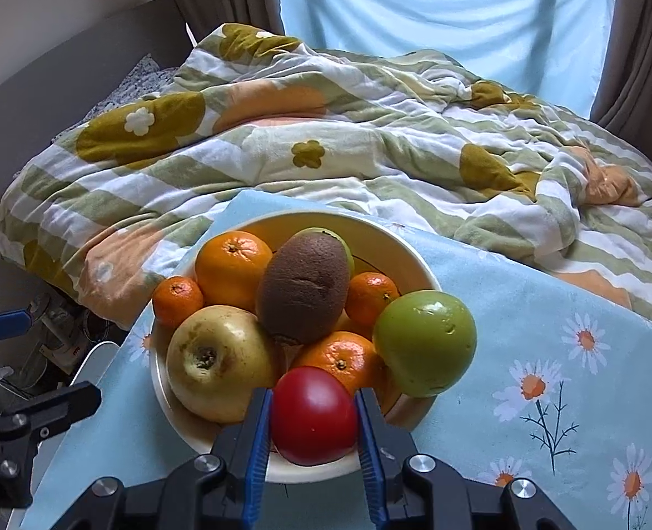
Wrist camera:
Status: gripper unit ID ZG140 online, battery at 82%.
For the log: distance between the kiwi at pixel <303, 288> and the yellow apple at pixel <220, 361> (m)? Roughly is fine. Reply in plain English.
Straight-line distance, the kiwi at pixel <303, 288> to the yellow apple at pixel <220, 361>: 0.06 meters.
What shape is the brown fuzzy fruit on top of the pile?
Oval
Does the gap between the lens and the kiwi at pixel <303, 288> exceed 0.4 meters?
no
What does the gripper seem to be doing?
It seems to be picking up or placing a round red item at the bowl of fruit.
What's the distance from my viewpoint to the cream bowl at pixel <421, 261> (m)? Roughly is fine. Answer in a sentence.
The z-distance from the camera to the cream bowl at pixel <421, 261> is 0.23 meters.
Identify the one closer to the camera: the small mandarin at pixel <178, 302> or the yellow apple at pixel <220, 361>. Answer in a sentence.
Of the small mandarin at pixel <178, 302> and the yellow apple at pixel <220, 361>, the lower depth value goes to the yellow apple.
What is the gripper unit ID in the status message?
ZG140
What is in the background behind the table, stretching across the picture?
A bed with a patterned duvet
